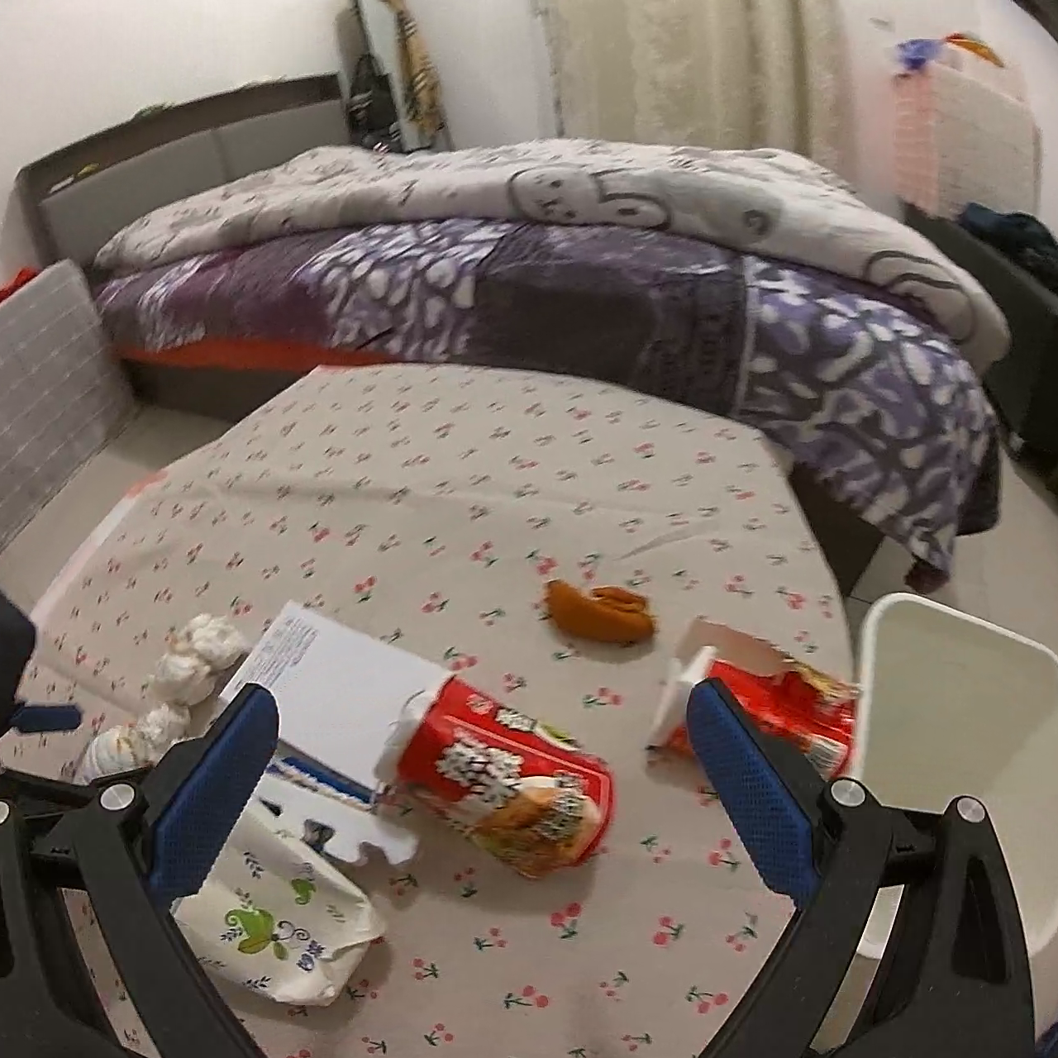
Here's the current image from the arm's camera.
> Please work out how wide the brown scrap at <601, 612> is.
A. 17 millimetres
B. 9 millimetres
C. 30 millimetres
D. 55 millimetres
C
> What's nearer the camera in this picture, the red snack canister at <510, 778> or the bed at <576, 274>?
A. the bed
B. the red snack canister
B
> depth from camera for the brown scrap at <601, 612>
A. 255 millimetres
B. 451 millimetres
A
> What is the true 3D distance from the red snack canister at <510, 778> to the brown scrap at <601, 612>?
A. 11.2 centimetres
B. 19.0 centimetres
A
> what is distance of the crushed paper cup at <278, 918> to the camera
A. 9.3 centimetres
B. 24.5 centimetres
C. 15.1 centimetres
C
